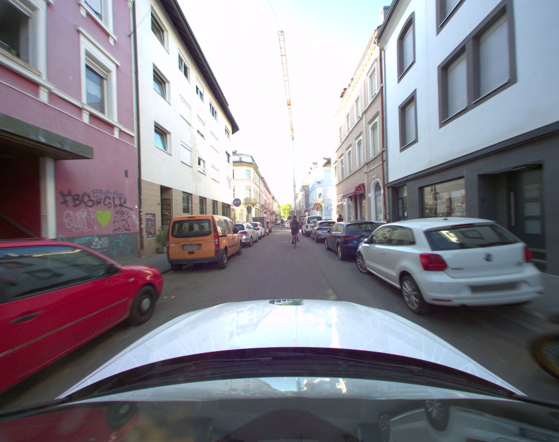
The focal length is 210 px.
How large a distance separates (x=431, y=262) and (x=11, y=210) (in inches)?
379

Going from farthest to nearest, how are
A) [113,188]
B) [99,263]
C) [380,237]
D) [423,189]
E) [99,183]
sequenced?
[423,189] > [113,188] > [99,183] > [380,237] > [99,263]

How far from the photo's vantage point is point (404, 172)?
32.6ft

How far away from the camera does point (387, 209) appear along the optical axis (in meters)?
11.7

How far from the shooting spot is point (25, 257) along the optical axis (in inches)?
78.1

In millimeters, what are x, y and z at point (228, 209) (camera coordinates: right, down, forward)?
(-6172, -1141, 23527)

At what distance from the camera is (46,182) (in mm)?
5448

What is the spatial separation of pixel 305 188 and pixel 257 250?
41.0 m

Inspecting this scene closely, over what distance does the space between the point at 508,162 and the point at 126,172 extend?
1216 cm

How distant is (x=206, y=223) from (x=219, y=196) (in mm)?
13748

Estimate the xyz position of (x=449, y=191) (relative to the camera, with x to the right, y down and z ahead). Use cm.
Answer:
(605, -103, 760)

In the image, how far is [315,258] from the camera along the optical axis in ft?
27.1

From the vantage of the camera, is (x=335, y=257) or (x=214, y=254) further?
(x=335, y=257)

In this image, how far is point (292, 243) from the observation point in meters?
13.6

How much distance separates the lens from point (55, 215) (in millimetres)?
5582

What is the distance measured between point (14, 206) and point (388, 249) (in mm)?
9252

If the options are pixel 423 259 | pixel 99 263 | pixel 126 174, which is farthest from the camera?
pixel 126 174

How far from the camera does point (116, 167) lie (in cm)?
770

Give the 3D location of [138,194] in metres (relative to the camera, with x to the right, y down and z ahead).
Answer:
(-6.10, -1.05, 8.83)

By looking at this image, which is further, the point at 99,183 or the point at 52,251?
the point at 99,183

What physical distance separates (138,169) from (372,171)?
12.9m

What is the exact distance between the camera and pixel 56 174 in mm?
5633

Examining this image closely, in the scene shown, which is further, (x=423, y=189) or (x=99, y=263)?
(x=423, y=189)
